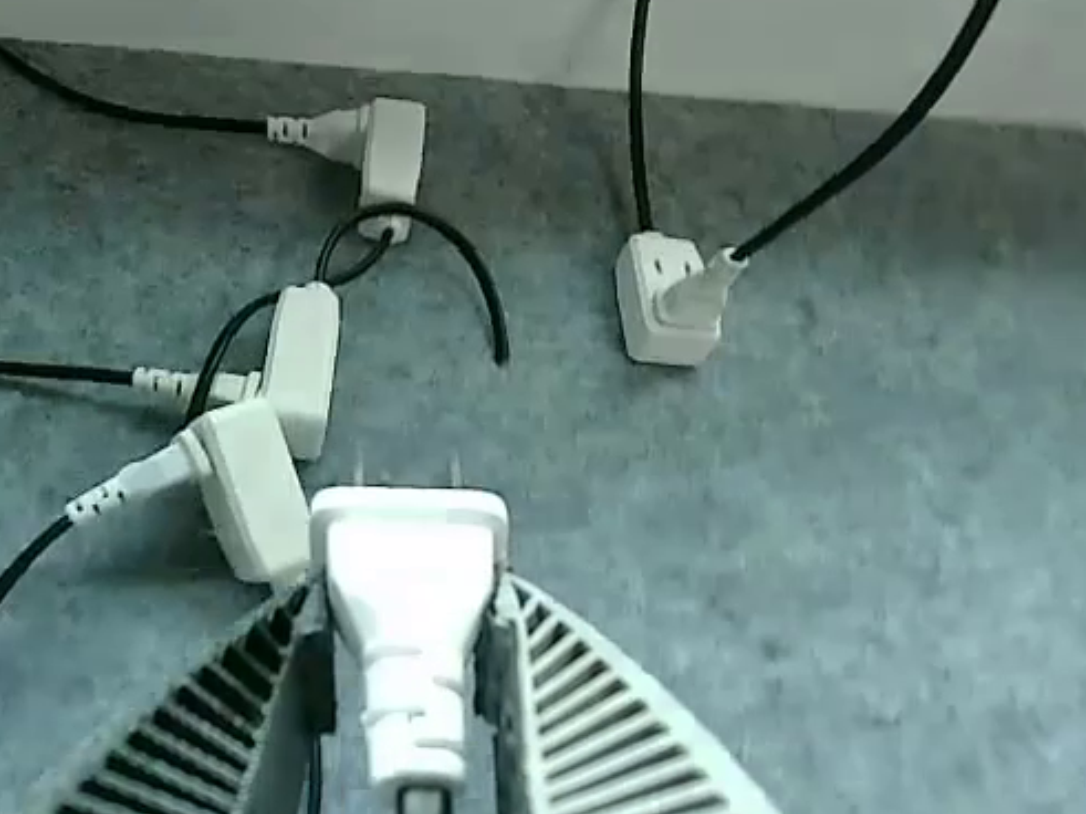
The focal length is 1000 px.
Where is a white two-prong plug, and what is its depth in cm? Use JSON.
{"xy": [669, 295], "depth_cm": 35.9}
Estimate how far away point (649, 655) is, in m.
0.309
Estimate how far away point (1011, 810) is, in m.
0.307
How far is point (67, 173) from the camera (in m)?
0.374
